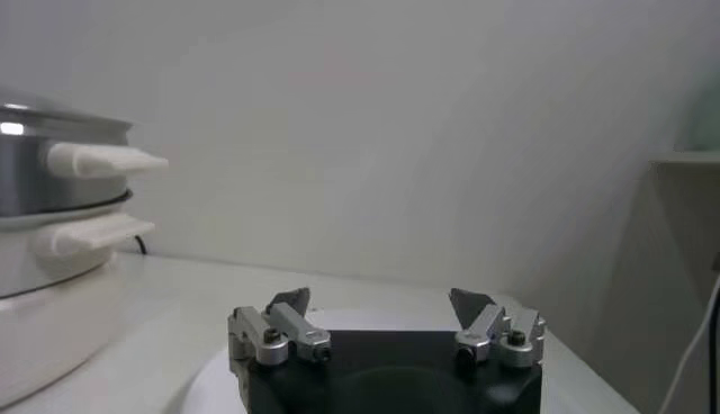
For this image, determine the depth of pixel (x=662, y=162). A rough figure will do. The range from the camera to pixel (x=662, y=162) is 64 cm.
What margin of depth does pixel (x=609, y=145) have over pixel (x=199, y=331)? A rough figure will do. Relative to pixel (x=199, y=331), pixel (x=609, y=145) is further back by 22 cm.
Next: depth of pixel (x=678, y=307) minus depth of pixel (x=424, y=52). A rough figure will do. The additional distance from the camera to pixel (x=678, y=307), beyond pixel (x=424, y=52), is 9 cm.
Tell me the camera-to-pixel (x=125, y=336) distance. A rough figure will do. The camera is separated from pixel (x=125, y=336) by 38 cm.
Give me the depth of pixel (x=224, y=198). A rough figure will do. Pixel (x=224, y=198) lies at roughly 63 cm from the camera.
